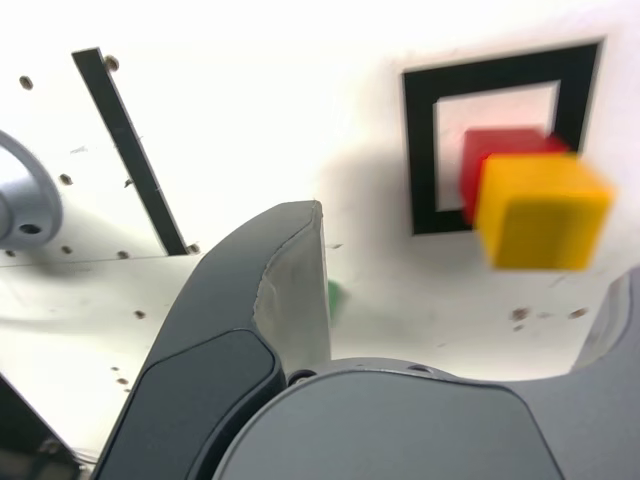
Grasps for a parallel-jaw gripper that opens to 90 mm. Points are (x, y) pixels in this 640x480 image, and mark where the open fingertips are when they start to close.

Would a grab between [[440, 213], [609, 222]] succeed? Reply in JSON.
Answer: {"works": true}

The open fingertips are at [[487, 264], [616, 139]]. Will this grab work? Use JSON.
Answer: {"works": true}

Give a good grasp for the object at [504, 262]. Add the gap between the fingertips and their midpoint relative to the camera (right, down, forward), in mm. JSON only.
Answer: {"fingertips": [[446, 230], [625, 175]], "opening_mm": 80, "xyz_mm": [102, -17, 187]}

